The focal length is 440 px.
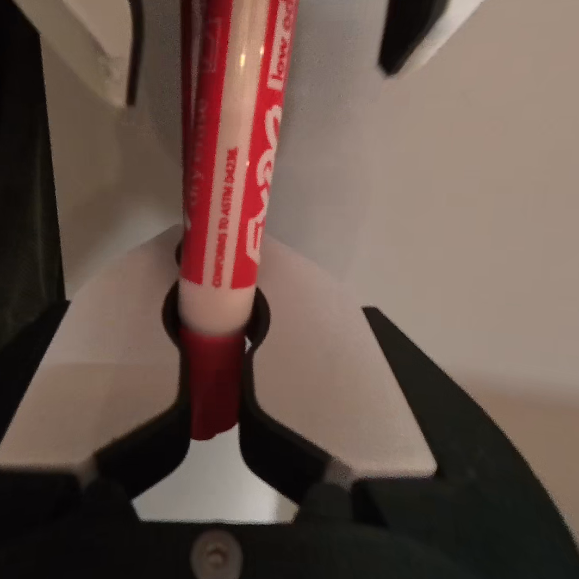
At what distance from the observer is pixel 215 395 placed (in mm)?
96

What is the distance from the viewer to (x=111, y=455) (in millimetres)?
64

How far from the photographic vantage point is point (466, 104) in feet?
0.538

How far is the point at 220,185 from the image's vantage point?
80mm

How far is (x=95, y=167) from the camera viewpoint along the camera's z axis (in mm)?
162

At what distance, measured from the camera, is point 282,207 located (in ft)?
0.568

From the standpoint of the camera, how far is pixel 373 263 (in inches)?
7.23

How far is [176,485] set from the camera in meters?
0.220

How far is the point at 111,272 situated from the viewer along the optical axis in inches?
3.93

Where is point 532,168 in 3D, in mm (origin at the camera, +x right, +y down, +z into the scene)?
(86, -45, 174)

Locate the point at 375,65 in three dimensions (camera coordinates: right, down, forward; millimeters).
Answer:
(29, -80, 157)

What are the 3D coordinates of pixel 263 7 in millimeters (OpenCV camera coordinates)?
(-5, -48, 71)
